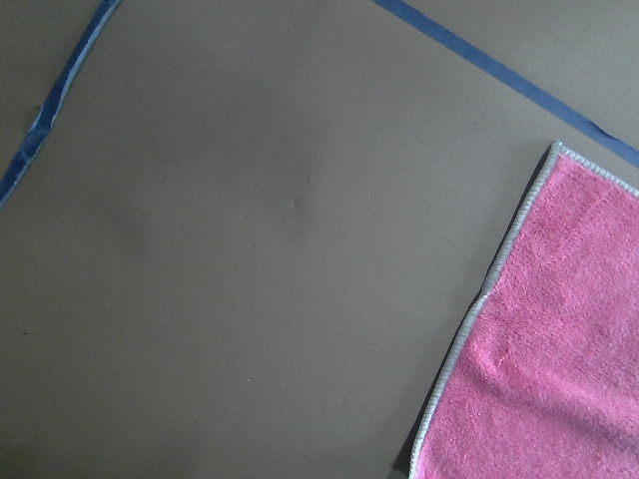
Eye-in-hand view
Range to the spot at [363, 219]?
(1) 63.3 centimetres (2) 42.6 centimetres (3) 94.0 centimetres (4) 28.7 centimetres
-> (4)
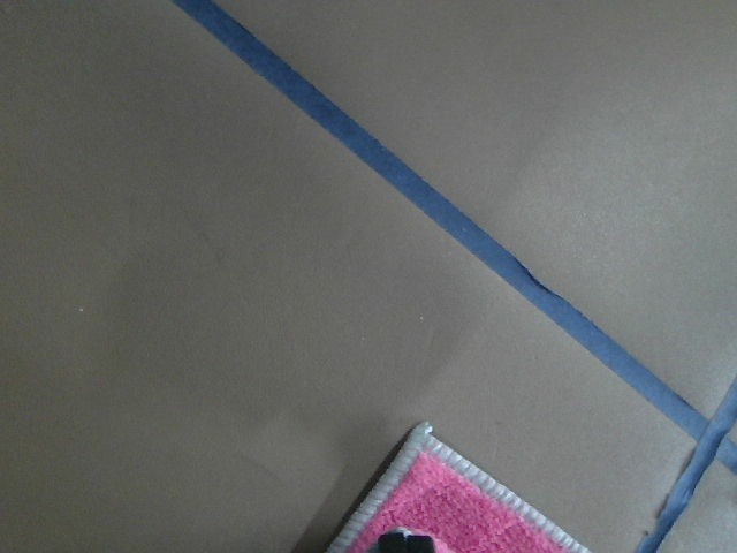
Range to the spot at [717, 410]?
(1) 22.5 centimetres (2) 92.4 centimetres (3) 187.2 centimetres (4) 45.6 centimetres
-> (1)
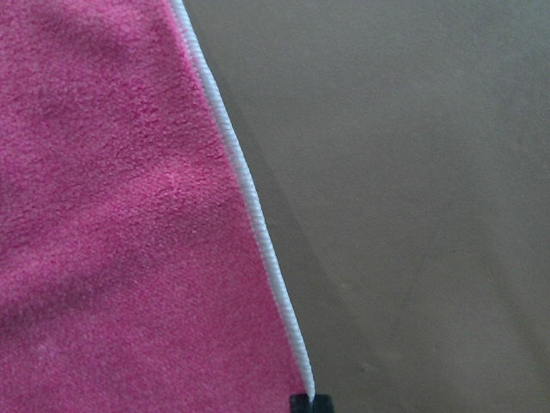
Range to the spot at [90, 222]?
(1) 71.2 centimetres (2) 44.8 centimetres (3) 28.2 centimetres (4) 17.8 centimetres
-> (4)
